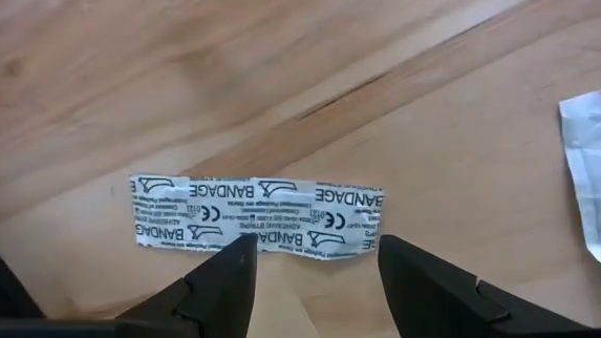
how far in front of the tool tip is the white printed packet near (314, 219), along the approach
About 1.2cm.

